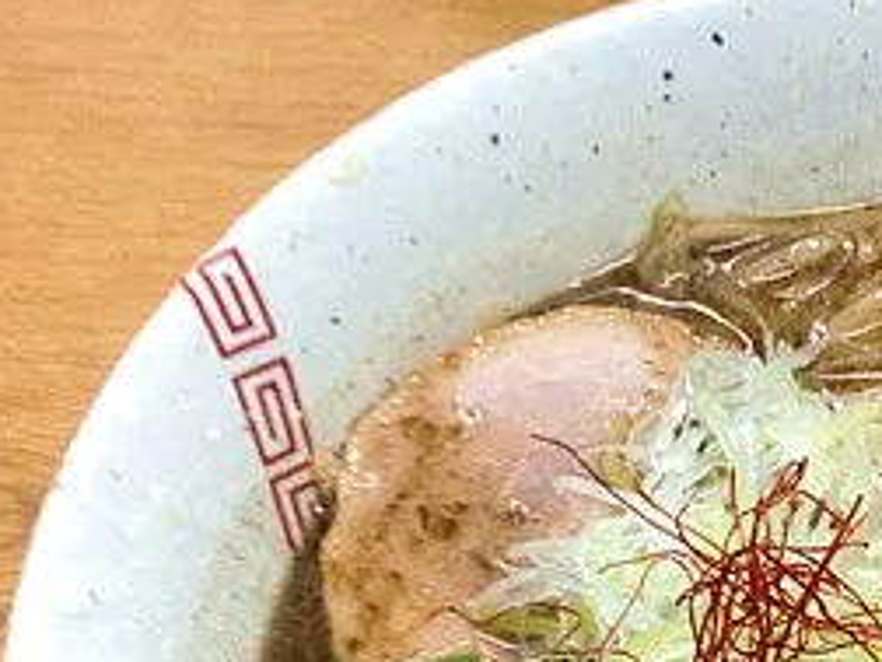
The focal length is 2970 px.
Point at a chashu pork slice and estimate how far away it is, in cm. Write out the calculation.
Pixel: (477, 471)
Edge pixels: (330, 625), (628, 309)
Span in the image = √((628 − 330)² + (625 − 309)²) = 434 px
Actual span ≈ 5.9 cm
Depth = focal length × actual span / span in the image = 2970 × 5.9 / 434 = 40.4 cm
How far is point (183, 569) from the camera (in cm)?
36.9
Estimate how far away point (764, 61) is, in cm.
40.5
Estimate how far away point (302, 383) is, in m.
0.387
